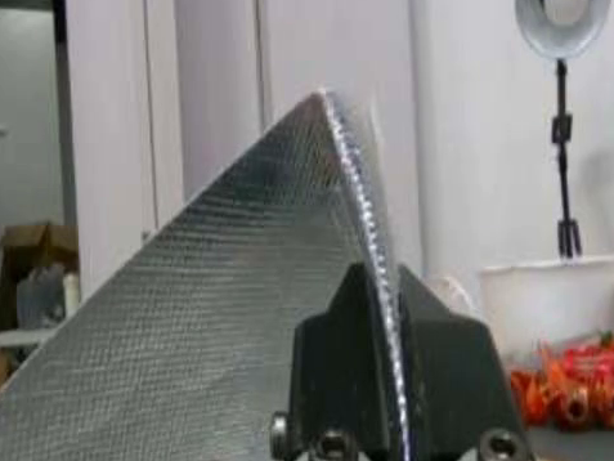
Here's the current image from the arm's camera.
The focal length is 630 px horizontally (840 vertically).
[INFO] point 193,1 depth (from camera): 1.4 m.
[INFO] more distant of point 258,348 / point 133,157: Point 133,157.
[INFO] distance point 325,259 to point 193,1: 1.3 m.
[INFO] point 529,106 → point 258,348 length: 1.2 m.
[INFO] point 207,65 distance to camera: 1.4 m.
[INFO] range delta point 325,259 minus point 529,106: -1.1 m.
